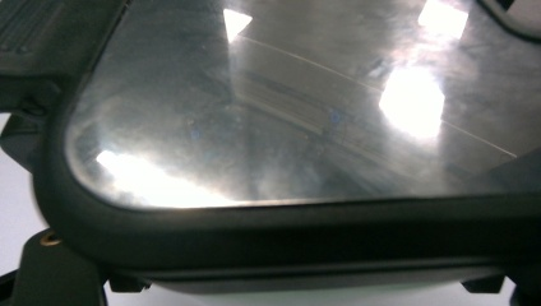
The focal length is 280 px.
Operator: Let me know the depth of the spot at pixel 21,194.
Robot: 18.5 centimetres
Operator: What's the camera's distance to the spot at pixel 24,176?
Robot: 19.3 centimetres
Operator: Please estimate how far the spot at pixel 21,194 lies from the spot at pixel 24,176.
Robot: 1.4 centimetres
